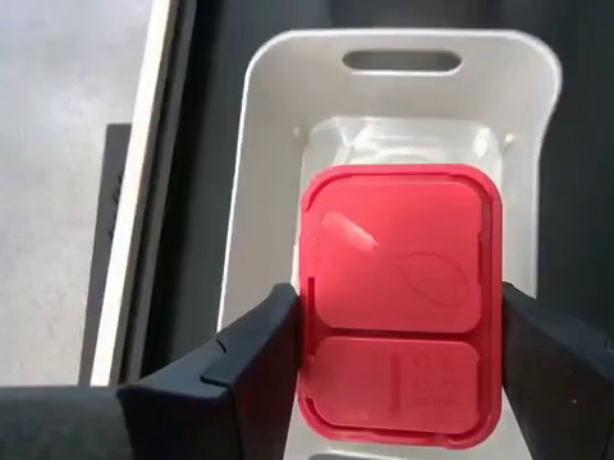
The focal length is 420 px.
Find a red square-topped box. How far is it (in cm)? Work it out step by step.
Pixel: (401, 254)
Edges: (305, 306), (500, 306)
Size in pixels = 500 - 305 = 195 px
Physical size ≈ 4.2 cm
Depth = focal length × physical size / size in pixels = 420 × 4.2 / 195 = 9.0 cm
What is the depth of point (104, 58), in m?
1.267
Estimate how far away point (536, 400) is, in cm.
8.1
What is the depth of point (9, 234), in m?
1.241
